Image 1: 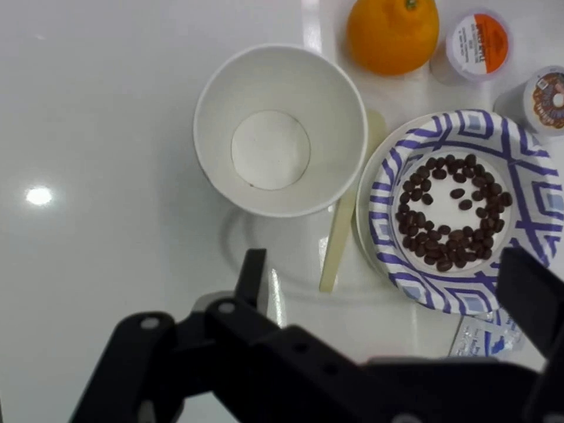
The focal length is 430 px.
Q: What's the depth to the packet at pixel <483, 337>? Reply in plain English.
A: Somewhere near 351 mm.
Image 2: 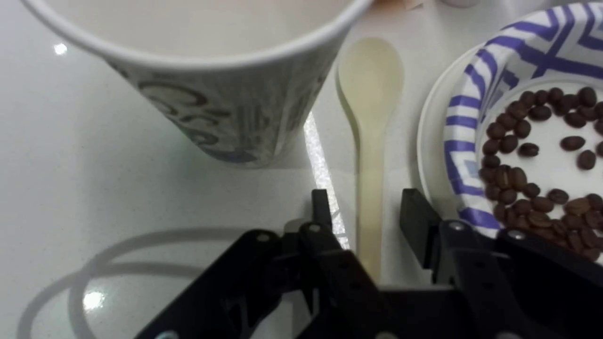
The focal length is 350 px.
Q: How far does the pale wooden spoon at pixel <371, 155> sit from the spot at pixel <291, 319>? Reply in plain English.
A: Estimated: 90 mm.
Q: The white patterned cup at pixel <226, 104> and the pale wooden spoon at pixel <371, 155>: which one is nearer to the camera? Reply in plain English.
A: Looks like the white patterned cup.
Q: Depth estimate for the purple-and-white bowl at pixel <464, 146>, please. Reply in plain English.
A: Somewhere near 158 mm.
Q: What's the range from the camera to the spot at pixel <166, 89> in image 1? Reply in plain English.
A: Maybe 320 mm.
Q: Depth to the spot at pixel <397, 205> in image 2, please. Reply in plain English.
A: I'd estimate 177 mm.
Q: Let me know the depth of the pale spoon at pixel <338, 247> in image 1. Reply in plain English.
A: The depth is 337 mm.
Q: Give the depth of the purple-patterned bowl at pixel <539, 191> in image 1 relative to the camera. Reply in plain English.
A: 323 mm or so.
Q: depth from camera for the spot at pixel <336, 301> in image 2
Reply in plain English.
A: The depth is 83 mm.
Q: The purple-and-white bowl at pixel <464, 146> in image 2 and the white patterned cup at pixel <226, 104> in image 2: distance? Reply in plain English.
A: They're about 118 mm apart.
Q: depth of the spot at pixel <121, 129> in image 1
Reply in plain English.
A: Its depth is about 320 mm.
